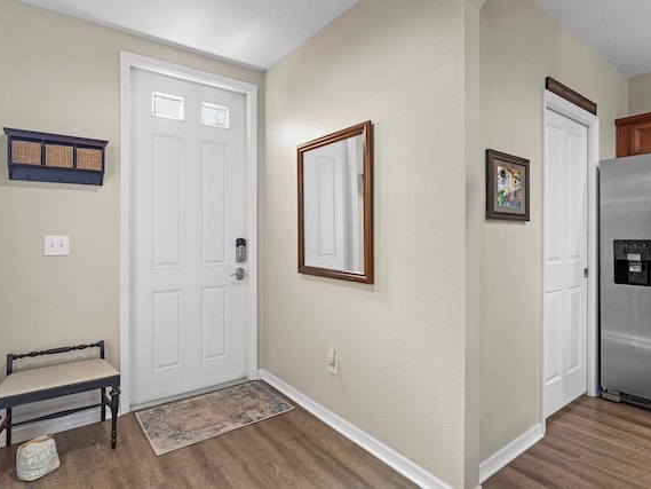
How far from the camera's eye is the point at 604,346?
2.99 m

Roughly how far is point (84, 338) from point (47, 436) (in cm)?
64

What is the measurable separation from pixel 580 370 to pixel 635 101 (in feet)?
8.02

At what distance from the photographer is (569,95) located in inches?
104

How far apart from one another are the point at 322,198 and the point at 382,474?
167cm

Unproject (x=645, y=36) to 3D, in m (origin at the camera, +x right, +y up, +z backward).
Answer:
(2.26, 1.47, -2.74)

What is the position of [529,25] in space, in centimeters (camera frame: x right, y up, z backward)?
(120, 129, -231)

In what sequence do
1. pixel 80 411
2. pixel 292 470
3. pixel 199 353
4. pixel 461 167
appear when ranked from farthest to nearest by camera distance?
pixel 199 353 > pixel 80 411 > pixel 292 470 > pixel 461 167

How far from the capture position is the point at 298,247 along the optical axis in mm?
2924

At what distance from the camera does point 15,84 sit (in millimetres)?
2390

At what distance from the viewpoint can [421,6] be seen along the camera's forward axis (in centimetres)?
195

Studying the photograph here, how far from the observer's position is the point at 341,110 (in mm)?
2502

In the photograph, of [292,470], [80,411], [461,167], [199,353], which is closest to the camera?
[461,167]

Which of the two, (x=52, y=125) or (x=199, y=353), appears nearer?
(x=52, y=125)

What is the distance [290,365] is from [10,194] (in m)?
2.13

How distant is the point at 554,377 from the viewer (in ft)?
8.81

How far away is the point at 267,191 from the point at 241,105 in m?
0.74

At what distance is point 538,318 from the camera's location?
240cm

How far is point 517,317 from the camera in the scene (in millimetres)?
2237

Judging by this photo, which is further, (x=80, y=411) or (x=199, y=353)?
(x=199, y=353)

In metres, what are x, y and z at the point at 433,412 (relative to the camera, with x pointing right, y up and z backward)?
(0.53, -0.83, -1.93)

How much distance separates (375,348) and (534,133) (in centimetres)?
159

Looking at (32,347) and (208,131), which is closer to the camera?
(32,347)
